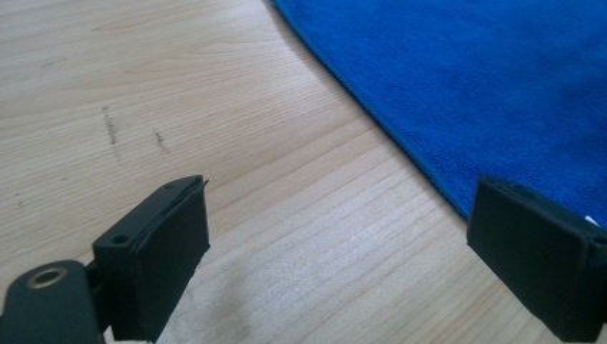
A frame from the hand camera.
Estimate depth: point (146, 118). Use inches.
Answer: 6.6 in
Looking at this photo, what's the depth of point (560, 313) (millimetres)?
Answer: 65 mm
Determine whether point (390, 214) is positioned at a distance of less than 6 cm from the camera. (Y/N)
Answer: N
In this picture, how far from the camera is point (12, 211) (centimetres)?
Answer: 13.4 cm
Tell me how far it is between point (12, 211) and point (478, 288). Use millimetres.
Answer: 201 mm
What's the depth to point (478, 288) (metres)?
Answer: 0.125 m
